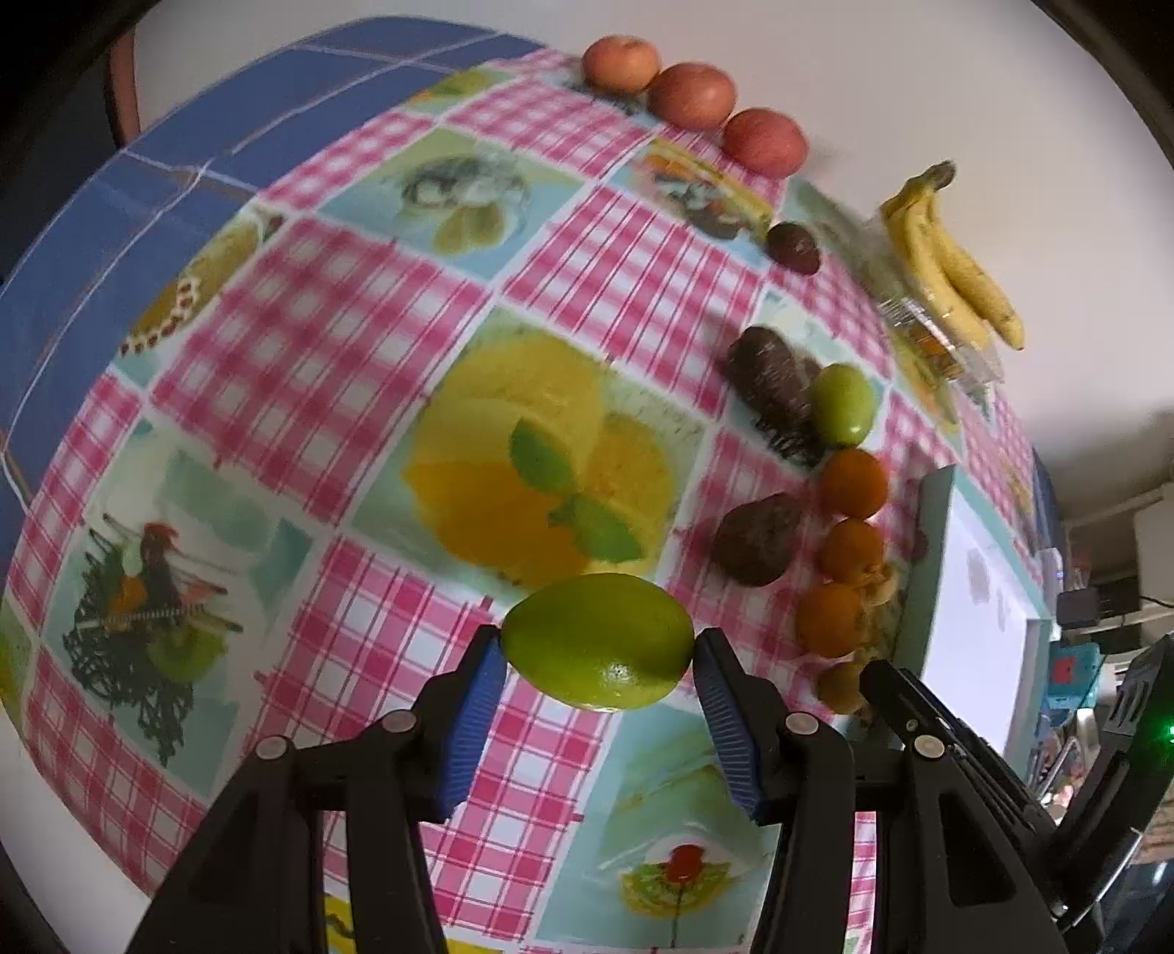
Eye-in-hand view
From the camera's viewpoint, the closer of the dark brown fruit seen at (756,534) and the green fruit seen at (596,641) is the green fruit.
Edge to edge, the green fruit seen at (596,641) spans 4.8 cm.
